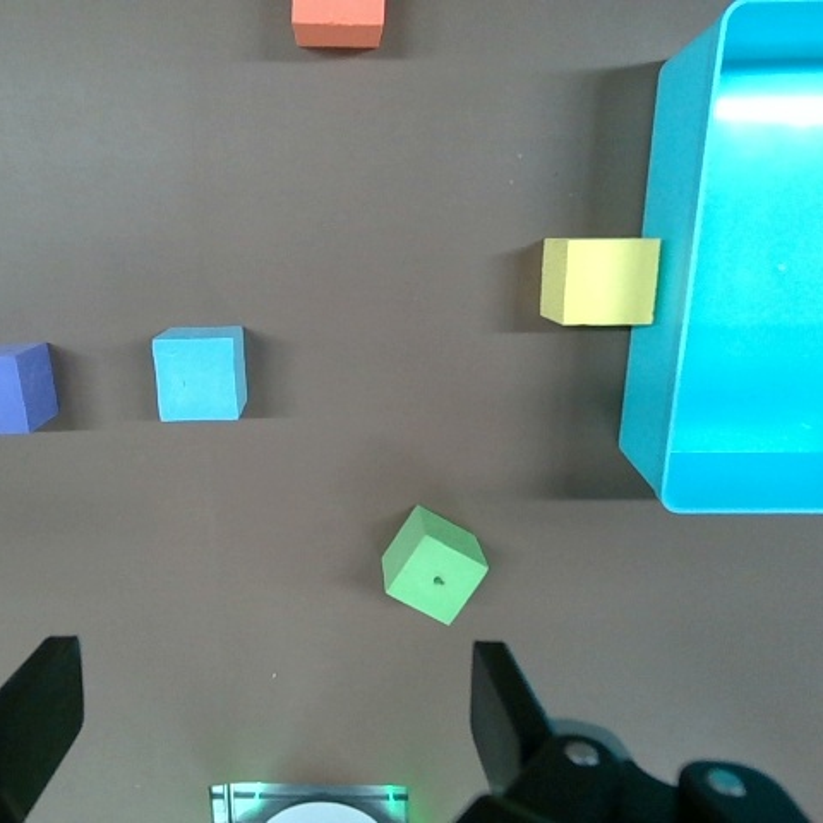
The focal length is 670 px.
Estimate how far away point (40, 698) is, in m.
0.128
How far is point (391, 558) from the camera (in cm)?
56.1
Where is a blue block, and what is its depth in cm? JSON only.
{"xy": [198, 360], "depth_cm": 48.2}
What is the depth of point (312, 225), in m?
0.513
